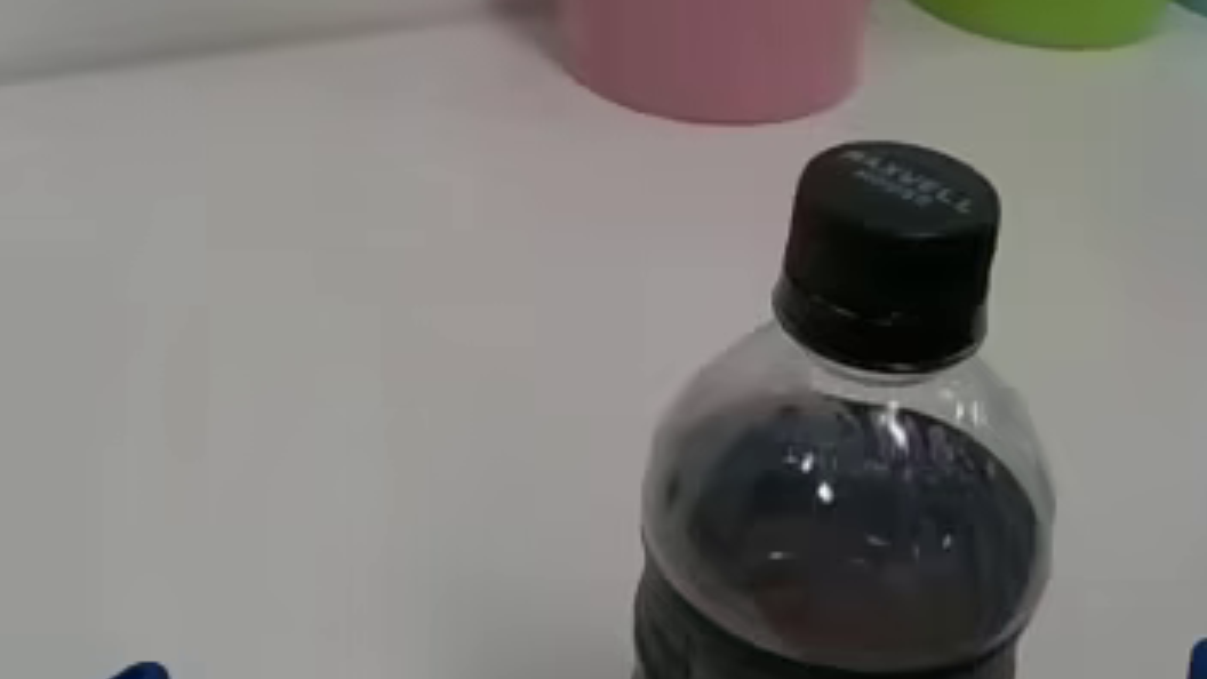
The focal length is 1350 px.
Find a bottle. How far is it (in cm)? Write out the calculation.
Location: (831, 601)
Endpoints: (638, 587), (1032, 616)
Size in the image = sqrt((1032 - 638)^2 + (616 - 587)^2) = 395 px
True size: about 6.5 cm
Depth = focal length * true size / size in the image = 1350 * 6.5 / 395 = 22.2 cm
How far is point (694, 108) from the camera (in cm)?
62.6
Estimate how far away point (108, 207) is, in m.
0.529
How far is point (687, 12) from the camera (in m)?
0.600
